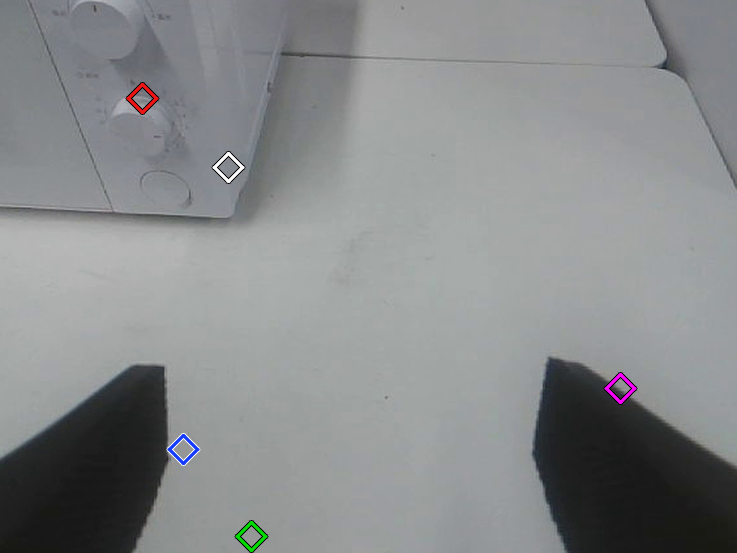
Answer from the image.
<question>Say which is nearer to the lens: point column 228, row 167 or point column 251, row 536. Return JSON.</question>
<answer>{"estimate": "point column 251, row 536"}</answer>
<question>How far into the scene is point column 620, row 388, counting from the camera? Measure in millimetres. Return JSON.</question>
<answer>{"estimate_mm": 428}</answer>
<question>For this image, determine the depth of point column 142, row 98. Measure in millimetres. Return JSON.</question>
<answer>{"estimate_mm": 405}</answer>
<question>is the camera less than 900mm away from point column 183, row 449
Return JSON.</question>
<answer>{"estimate": true}</answer>
